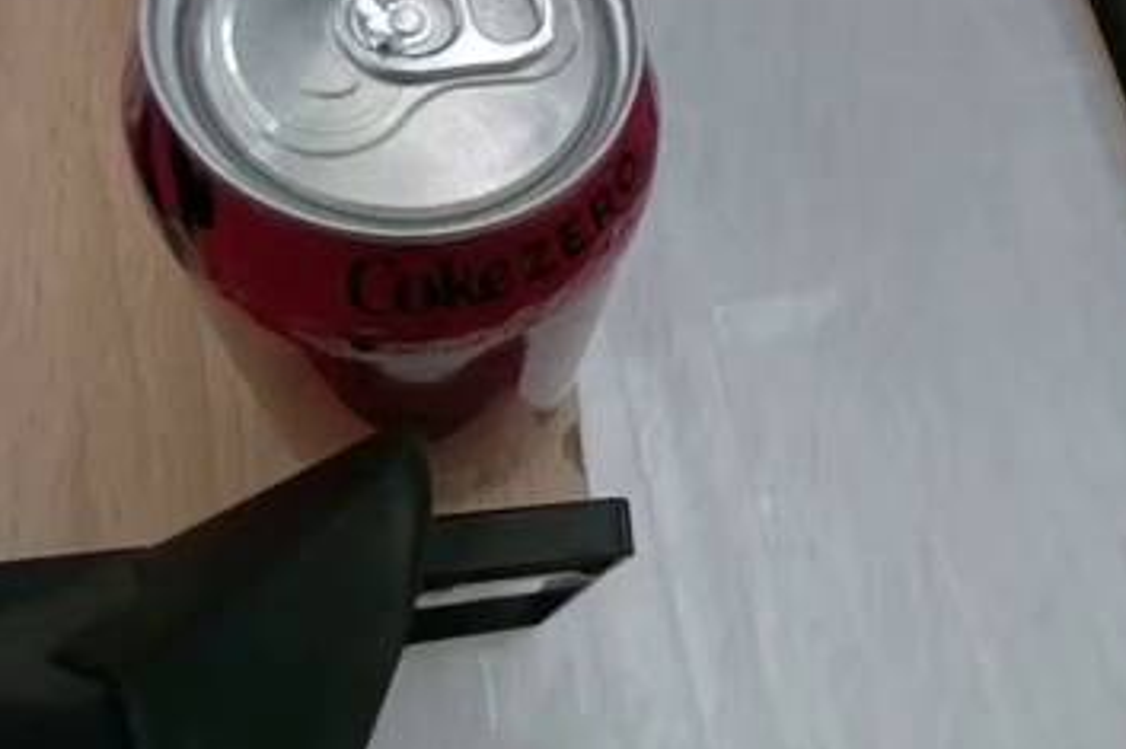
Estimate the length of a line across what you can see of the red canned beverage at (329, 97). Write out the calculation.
Real span ≈ 5.7 cm
Opposite edges: (142, 21), (635, 222)
Apparent span = √((635 - 142)² + (222 - 21)²) = 532 px
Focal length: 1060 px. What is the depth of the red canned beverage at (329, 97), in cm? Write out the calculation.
Distance = focal length · real span / apparent span = 1060 · 5.7 / 532 = 11.4 cm
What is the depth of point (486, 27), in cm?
11.9
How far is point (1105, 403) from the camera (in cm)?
44.1
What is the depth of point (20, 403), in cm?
21.2
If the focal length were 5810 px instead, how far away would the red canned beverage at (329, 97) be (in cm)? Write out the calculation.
Distance = focal length · real span / apparent span = 5810 · 5.7 / 532 = 62.2 cm
